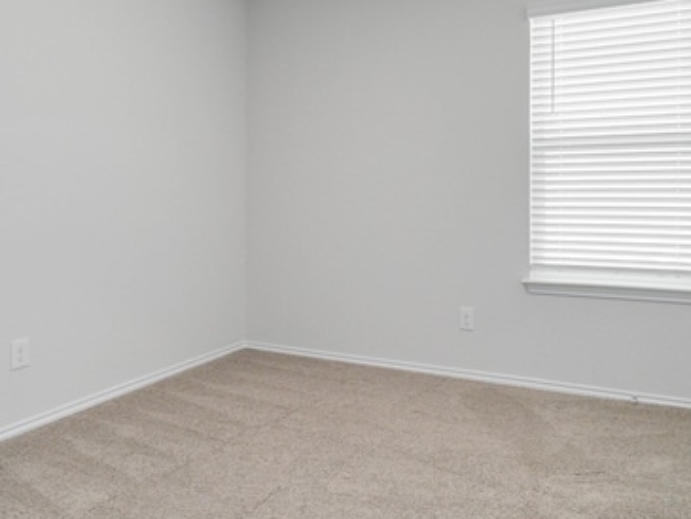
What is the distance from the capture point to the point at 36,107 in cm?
281

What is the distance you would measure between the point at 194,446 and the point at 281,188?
1.92 metres

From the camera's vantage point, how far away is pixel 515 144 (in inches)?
128

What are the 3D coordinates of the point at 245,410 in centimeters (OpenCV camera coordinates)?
(-49, 74, 307)

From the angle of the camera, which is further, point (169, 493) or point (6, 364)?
point (6, 364)

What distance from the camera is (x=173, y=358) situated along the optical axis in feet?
12.2

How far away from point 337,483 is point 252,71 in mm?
2872

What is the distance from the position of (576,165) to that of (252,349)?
2427 mm

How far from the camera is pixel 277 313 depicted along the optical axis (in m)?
4.17

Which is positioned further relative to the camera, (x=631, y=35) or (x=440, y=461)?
(x=631, y=35)

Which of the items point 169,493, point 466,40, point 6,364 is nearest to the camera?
point 169,493

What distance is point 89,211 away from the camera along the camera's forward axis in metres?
3.11

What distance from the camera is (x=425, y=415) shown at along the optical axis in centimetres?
295

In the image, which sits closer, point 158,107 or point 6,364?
point 6,364

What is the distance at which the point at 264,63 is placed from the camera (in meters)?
4.07

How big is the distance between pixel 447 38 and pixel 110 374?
8.62ft

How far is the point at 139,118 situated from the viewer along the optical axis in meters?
3.35

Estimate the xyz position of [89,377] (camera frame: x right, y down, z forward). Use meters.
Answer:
(-1.29, 0.59, 3.18)

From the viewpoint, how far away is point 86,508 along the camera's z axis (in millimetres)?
2154

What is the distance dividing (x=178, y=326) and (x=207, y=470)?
57.4 inches

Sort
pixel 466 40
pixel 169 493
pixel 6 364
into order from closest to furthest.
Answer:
1. pixel 169 493
2. pixel 6 364
3. pixel 466 40

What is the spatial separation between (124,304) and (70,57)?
1292 mm

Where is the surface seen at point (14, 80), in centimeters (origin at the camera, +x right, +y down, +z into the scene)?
(-146, -80, 270)
